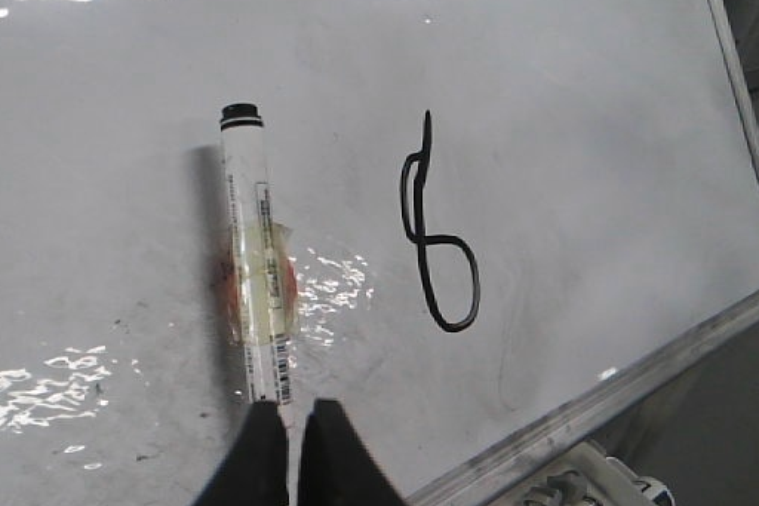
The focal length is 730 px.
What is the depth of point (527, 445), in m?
0.349
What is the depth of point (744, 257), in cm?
52.8
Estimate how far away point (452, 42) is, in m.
0.364
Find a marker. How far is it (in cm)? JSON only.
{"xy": [260, 278], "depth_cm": 24.8}
